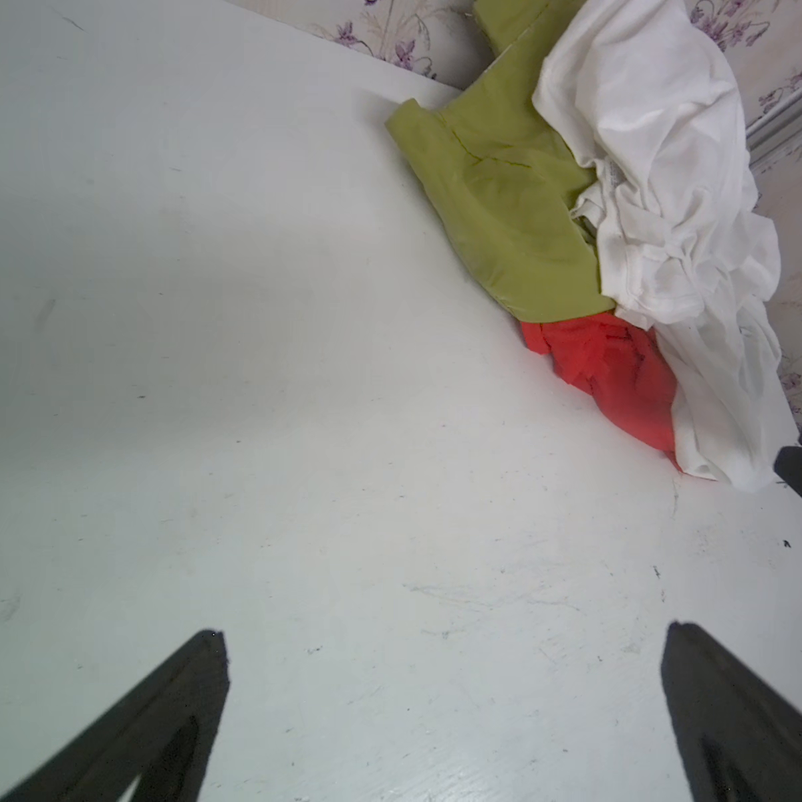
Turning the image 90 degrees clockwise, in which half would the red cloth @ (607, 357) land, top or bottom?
bottom
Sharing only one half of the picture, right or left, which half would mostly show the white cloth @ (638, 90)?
right
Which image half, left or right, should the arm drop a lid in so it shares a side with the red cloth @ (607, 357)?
right
